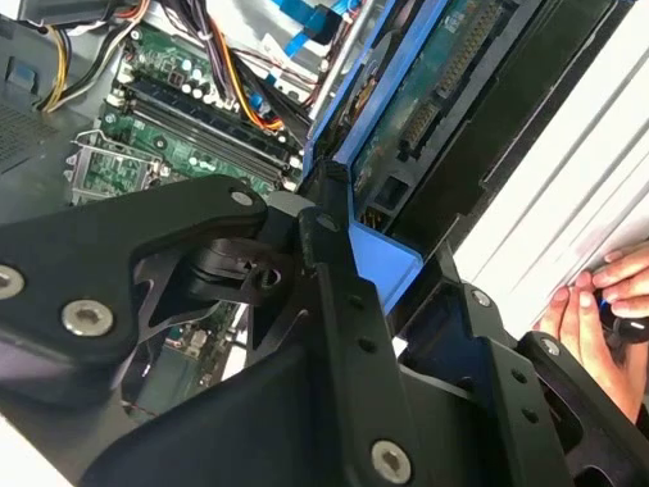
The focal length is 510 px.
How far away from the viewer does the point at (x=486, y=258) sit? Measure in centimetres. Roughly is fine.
48 centimetres.
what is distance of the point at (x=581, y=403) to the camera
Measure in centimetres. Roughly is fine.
11 centimetres.
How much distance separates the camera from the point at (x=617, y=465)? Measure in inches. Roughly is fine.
4 inches.
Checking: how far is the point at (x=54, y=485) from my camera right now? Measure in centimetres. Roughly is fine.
6 centimetres.
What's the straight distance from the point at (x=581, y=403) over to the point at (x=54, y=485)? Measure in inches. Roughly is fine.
4 inches.
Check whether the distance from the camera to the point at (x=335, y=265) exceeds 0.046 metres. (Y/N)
Y.
